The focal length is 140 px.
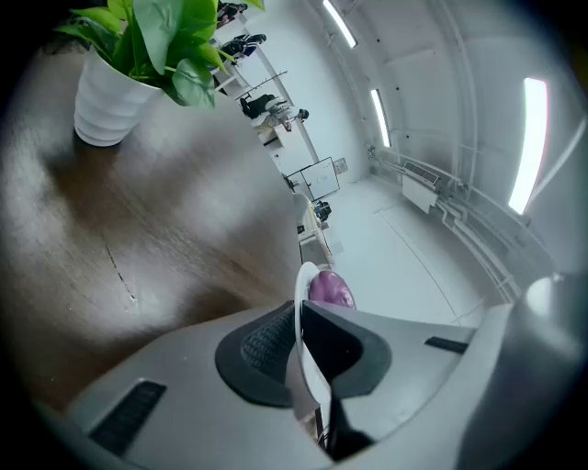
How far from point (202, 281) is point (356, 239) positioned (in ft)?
9.721

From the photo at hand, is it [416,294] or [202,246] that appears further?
[416,294]

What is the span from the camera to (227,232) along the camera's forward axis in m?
0.245

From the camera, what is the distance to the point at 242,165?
413mm

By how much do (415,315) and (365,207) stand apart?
8.601 ft

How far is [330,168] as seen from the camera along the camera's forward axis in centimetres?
355.7

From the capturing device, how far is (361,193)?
371.0 centimetres

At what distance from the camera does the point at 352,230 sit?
9.744 ft

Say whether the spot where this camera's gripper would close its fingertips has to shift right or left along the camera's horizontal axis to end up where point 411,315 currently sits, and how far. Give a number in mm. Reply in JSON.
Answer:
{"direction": "right", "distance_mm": 1622}

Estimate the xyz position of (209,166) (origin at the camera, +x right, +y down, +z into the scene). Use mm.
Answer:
(-187, -146, 254)

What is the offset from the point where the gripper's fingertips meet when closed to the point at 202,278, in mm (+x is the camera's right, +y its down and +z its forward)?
(-132, 6, 51)

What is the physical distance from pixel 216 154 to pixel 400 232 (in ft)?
10.221

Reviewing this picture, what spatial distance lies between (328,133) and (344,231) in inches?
112.15

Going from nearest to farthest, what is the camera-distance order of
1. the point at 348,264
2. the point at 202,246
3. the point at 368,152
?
the point at 202,246 < the point at 348,264 < the point at 368,152

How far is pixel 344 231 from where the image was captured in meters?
3.050

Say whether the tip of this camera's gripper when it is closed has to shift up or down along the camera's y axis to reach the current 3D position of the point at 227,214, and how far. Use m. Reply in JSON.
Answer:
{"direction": "up", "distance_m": 0.094}

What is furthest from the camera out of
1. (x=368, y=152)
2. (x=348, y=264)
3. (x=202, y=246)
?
(x=368, y=152)

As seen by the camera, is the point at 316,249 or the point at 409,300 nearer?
the point at 409,300

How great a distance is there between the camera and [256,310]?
0.717 ft

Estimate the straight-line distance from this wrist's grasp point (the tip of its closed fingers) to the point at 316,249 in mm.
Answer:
2877

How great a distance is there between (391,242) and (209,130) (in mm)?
2965

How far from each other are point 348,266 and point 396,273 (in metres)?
0.837

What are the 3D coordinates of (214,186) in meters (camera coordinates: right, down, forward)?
(-0.166, -0.097, 0.253)

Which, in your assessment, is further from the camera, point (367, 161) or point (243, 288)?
point (367, 161)

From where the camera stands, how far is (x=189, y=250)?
0.520ft

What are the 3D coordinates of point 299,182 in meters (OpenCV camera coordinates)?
(0.099, -1.591, 4.096)

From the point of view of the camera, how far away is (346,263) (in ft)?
8.166
